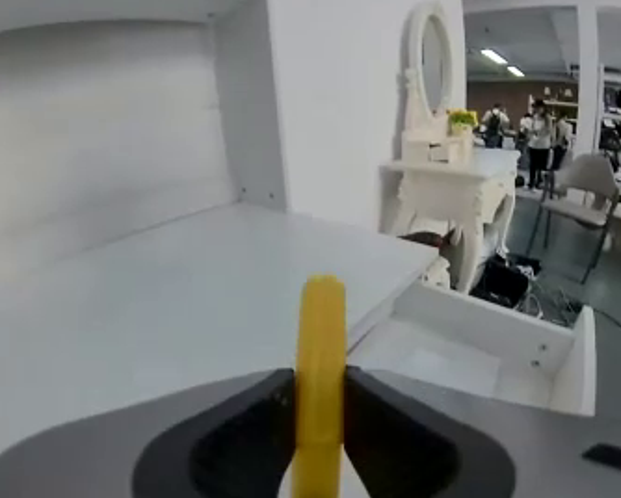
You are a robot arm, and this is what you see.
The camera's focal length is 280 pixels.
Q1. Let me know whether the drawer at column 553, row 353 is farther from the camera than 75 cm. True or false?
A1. False

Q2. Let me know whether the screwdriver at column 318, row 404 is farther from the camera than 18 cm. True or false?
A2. False

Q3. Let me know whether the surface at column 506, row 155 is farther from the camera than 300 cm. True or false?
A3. False

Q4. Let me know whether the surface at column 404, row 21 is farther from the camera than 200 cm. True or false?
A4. False

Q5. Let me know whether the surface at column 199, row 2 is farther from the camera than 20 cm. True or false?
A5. True

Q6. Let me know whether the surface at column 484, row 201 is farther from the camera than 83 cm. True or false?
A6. True

